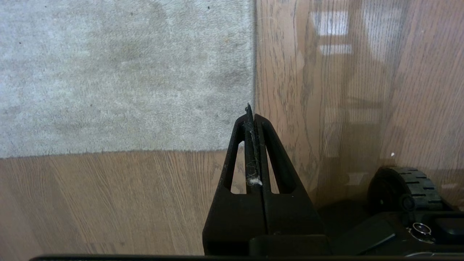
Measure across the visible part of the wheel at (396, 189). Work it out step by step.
Real span ≈ 13.0 cm
Endpoints: (368, 191), (435, 187)
Apparent span = sqrt((435 - 368)^2 + (191 - 187)^2) = 67 px
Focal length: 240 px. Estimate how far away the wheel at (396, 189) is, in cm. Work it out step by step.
Depth = focal length * real span / apparent span = 240 * 13.0 / 67 = 46.6 cm
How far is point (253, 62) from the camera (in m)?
0.444
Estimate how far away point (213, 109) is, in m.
0.468
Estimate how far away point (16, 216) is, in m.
0.620
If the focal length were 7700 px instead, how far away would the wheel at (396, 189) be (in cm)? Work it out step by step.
Depth = focal length * real span / apparent span = 7700 * 13.0 / 67 = 1494.0 cm
